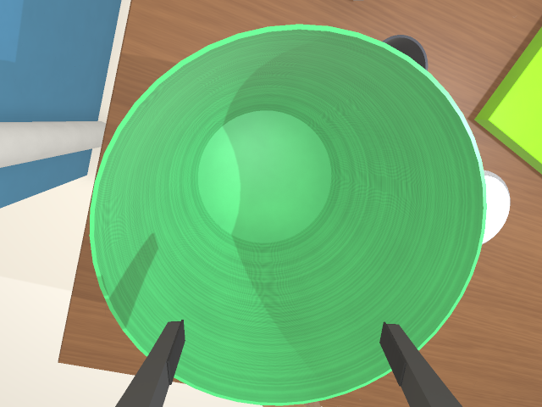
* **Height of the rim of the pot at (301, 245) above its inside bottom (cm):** 19
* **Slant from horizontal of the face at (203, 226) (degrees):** 69
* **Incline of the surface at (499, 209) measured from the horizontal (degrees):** 0
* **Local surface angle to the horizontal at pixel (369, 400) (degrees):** 0
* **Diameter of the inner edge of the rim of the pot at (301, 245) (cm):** 21
